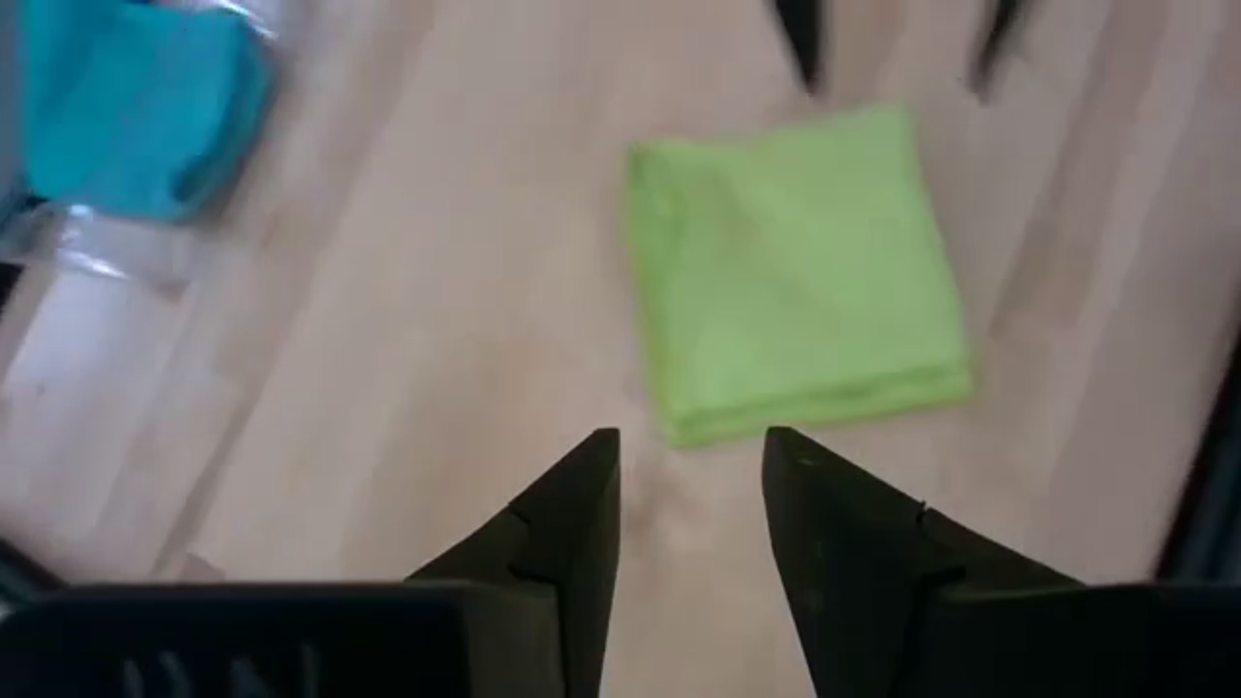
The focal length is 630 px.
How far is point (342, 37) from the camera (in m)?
0.429
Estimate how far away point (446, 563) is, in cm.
6.3
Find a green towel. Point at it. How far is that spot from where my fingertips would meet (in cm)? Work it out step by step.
Where the fingertips would meet: at (684, 464), depth ≈ 11.0 cm
Green towel: at (799, 301), depth ≈ 32.7 cm
Ahead = object depth − fingertip depth = 32.7 − 11.0 = 21.7 cm
Right of the fingertips ≈ 8.0 cm
Down from the fingertips ≈ -4.7 cm
Distance = √(ahead² + right² + down²) = √(21.7² + 8.0² + (-4.7)²) = 23.6 cm
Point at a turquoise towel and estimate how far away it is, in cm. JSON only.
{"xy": [144, 74], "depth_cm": 43.4}
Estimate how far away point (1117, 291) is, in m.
0.295
